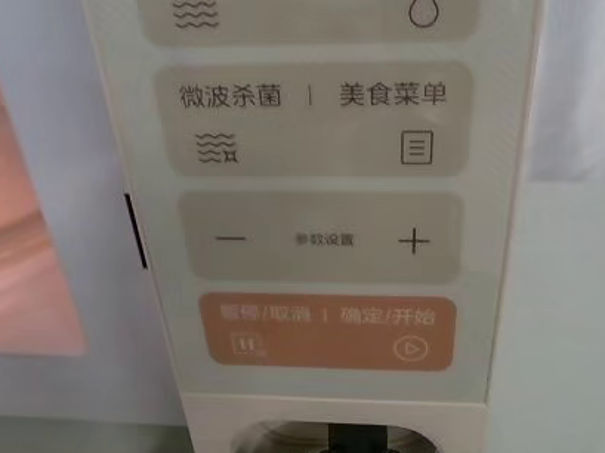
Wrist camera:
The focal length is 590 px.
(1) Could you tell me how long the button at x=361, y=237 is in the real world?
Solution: around 5.7 cm
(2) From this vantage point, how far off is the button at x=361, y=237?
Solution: around 12.0 cm
